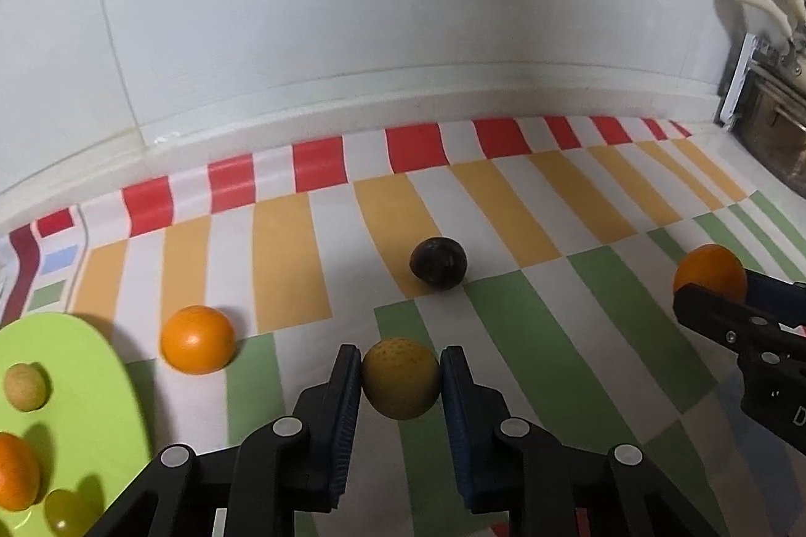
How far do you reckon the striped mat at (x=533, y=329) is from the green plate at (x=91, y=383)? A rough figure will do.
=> Around 222 mm
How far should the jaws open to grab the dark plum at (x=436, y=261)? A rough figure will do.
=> Around 29 mm
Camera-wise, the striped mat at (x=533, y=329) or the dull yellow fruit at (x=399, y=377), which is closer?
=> The dull yellow fruit
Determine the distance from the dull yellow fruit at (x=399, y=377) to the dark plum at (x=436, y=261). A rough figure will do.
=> Around 85 mm
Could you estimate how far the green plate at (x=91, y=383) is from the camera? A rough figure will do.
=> Around 131 mm
